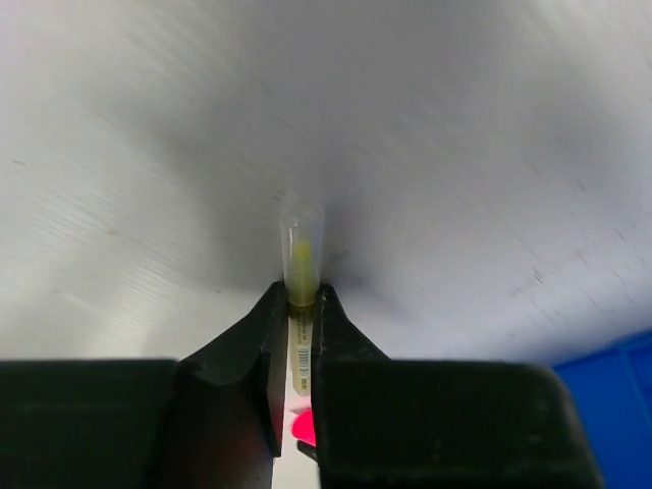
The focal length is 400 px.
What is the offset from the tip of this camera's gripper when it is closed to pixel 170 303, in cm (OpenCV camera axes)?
(-5.6, 0.6, 1.5)

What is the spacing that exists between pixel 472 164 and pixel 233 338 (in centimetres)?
7.2

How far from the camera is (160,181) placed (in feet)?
0.383

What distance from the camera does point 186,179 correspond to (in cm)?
11.5

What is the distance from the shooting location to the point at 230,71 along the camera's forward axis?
90mm

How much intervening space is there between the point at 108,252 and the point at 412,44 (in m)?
0.123

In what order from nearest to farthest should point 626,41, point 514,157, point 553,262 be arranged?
point 626,41 < point 514,157 < point 553,262

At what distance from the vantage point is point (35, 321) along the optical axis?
7.53 inches

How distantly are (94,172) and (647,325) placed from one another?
18.9 cm

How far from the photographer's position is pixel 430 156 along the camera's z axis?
0.329 ft

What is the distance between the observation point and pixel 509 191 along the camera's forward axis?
105 mm

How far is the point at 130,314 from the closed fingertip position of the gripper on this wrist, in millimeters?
82

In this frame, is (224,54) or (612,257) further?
(612,257)

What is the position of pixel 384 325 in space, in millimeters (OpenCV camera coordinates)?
(26, 30, 158)

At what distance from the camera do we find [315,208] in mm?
117

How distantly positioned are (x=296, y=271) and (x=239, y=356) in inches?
2.22

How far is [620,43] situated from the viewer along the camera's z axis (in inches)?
3.02

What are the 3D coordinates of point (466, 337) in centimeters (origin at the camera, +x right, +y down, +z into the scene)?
(5.8, 3.5, 15.8)

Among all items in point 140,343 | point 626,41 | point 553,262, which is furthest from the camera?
point 140,343

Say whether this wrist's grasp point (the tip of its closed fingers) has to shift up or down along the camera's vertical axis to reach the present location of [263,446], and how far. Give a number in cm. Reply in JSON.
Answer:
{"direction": "down", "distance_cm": 1.7}

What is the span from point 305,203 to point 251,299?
0.182 feet

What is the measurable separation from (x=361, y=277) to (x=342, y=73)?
0.232 ft

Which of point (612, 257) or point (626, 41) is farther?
point (612, 257)

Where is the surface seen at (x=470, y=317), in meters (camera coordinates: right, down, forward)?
(0.056, 0.025, 0.147)

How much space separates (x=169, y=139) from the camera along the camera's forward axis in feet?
0.346

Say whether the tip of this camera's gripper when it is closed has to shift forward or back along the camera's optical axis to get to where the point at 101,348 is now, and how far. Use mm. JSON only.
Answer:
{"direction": "forward", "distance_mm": 55}
